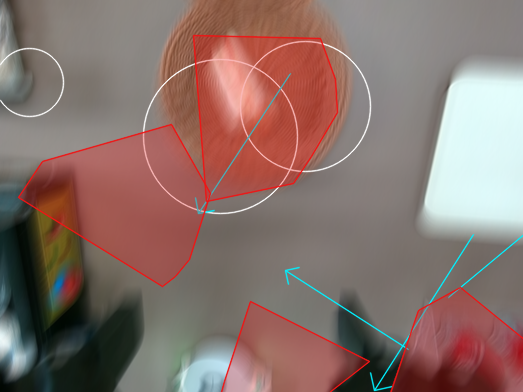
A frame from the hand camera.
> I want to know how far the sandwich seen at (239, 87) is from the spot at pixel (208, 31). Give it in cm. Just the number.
13.0
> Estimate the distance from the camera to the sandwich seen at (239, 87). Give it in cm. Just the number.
47.0
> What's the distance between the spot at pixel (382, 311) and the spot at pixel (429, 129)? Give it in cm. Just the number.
36.0
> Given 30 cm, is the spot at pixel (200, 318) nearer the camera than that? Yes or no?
no
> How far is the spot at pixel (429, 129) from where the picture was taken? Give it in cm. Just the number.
54.4
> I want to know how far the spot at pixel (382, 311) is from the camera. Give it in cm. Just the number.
65.6
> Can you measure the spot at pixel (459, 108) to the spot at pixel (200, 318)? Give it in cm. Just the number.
62.5
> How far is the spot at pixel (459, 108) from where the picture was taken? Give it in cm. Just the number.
52.8
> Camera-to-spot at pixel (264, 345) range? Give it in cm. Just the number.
71.0
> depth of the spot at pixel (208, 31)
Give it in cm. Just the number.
52.4
